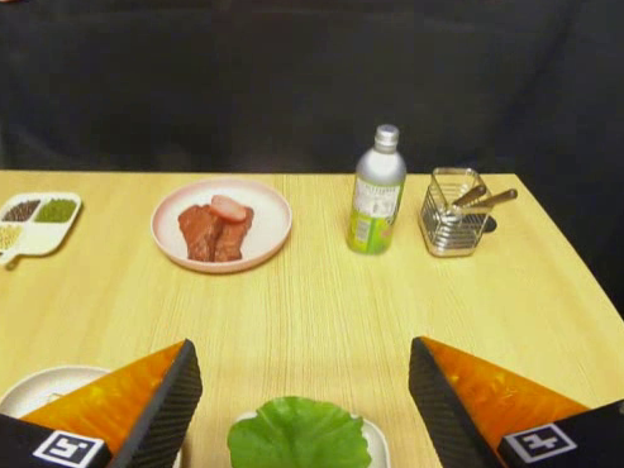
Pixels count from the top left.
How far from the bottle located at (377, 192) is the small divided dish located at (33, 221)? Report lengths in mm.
About 553 millimeters.
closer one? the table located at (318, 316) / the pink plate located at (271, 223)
The table.
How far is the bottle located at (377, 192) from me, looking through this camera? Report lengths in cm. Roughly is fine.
About 52 centimeters.
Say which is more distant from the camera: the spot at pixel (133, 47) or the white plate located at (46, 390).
The spot at pixel (133, 47).
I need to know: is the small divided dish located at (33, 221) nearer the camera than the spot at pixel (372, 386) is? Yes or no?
No.
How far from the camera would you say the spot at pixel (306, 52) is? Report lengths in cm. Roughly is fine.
About 67 centimeters.
